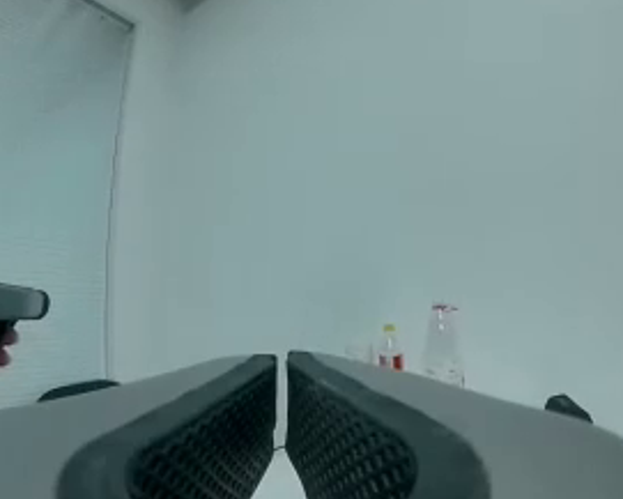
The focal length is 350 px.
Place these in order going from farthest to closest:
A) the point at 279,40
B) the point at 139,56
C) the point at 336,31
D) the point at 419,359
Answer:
the point at 139,56 → the point at 279,40 → the point at 336,31 → the point at 419,359

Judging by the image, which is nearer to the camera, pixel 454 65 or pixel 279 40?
pixel 454 65

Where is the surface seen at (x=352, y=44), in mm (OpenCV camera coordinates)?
(153, -705, 1070)

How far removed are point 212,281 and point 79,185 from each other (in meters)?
0.654

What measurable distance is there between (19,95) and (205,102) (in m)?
0.786

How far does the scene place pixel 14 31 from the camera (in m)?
0.892

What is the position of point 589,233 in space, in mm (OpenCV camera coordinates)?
(677, -14, 732)

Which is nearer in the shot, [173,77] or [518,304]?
[518,304]

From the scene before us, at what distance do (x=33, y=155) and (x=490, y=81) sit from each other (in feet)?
5.083

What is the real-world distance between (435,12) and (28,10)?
1561 millimetres

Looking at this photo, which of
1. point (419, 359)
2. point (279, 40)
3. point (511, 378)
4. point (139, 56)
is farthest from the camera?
point (139, 56)

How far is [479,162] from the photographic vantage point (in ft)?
2.861

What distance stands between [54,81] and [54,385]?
1156mm

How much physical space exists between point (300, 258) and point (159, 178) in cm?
82.1

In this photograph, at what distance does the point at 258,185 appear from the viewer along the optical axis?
1256 mm

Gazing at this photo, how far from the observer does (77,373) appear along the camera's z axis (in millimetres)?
1139

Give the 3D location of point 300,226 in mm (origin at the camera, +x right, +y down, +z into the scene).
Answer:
(-38, -75, 1151)

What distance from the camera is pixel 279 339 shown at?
3.846 feet

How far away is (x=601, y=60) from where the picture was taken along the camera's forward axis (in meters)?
0.686

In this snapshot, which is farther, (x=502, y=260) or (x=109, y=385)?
(x=109, y=385)

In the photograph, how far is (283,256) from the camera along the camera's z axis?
1.179 meters

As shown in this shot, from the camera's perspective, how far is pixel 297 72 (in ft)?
3.887

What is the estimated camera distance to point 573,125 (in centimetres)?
74.2
